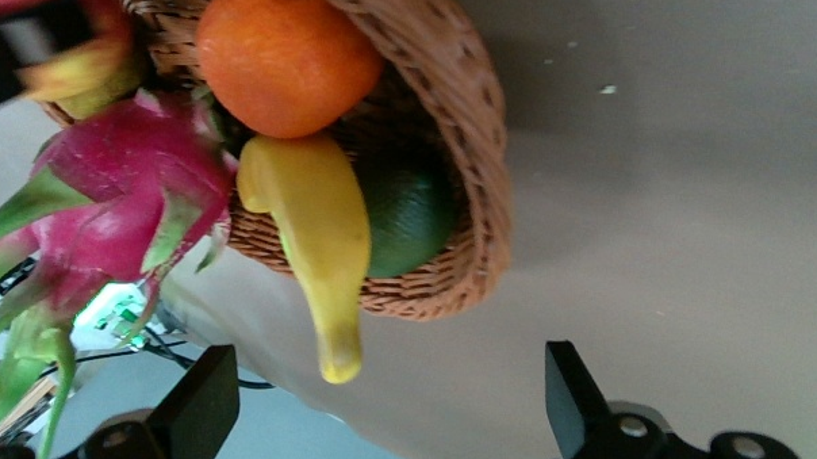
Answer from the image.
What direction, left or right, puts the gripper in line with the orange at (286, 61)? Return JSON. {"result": "left"}
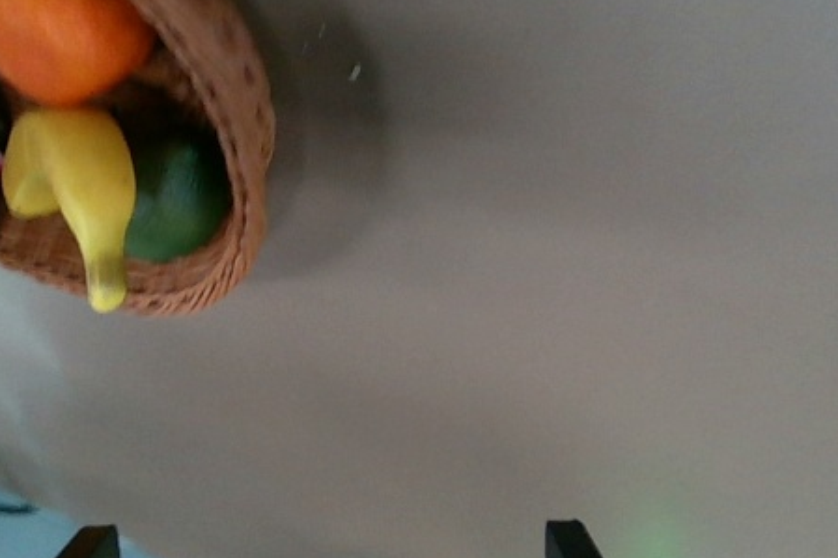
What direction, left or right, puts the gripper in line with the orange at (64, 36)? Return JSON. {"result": "left"}
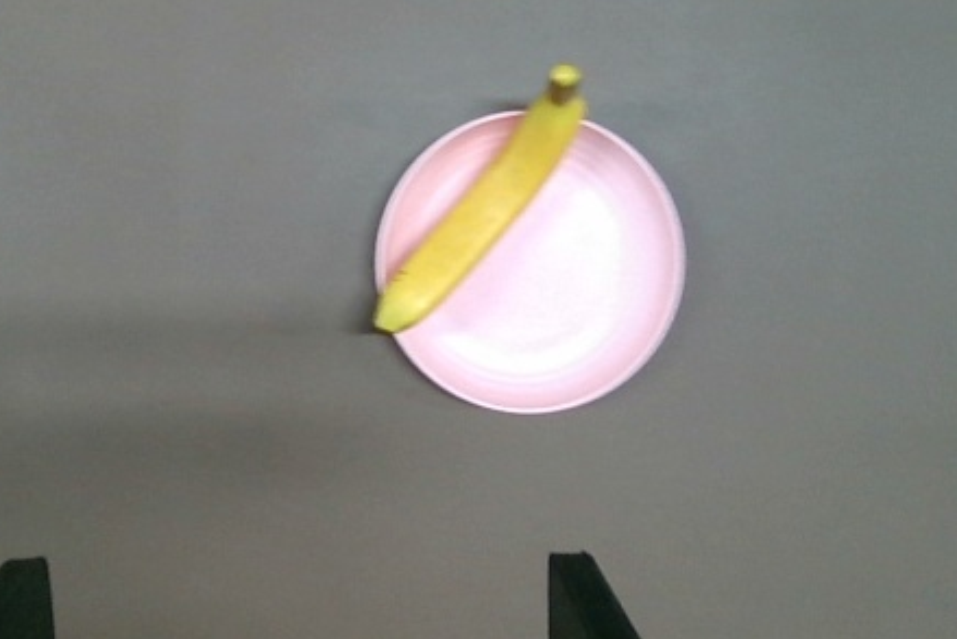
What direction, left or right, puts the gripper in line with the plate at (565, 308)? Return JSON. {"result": "right"}
